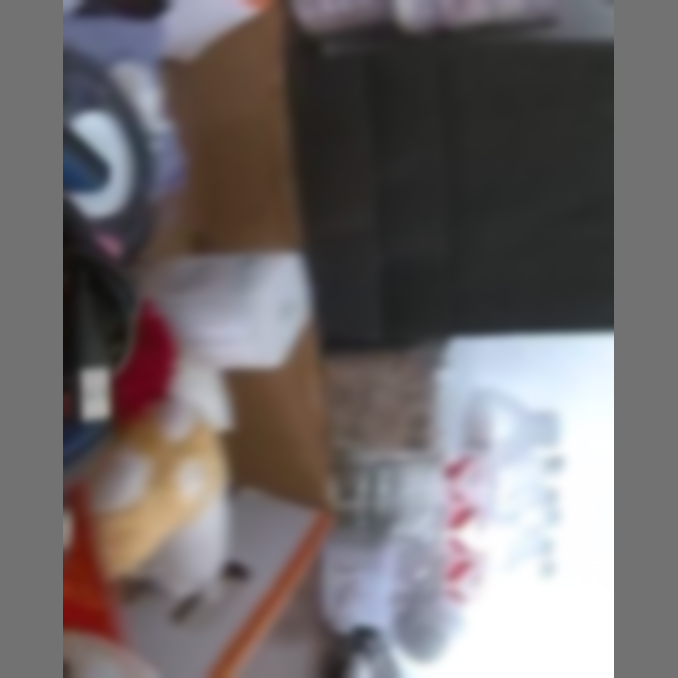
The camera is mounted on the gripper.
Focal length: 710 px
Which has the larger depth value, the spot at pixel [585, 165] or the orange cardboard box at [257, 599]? the spot at pixel [585, 165]
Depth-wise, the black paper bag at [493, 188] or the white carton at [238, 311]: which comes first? the white carton
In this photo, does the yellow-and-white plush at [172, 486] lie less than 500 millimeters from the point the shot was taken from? yes
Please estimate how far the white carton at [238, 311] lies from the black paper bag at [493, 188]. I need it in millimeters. 331 millimeters
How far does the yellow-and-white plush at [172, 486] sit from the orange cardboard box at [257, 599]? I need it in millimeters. 111 millimeters
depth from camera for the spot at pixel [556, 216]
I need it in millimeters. 575 millimeters
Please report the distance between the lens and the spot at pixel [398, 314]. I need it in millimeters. 620 millimeters
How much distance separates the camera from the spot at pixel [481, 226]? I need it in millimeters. 591 millimeters
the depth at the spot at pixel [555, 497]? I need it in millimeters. 708 millimeters
